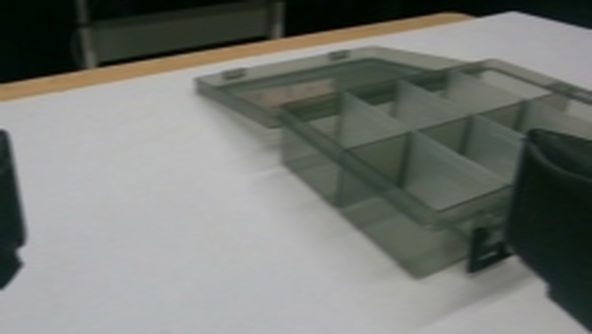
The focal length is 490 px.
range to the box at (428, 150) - 27.4 centimetres
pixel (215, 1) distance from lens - 162.6 centimetres
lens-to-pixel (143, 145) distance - 33.7 centimetres
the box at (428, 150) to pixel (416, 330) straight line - 10.0 centimetres
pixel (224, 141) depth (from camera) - 35.0 centimetres
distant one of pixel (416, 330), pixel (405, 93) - pixel (405, 93)
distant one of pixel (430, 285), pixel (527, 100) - pixel (527, 100)
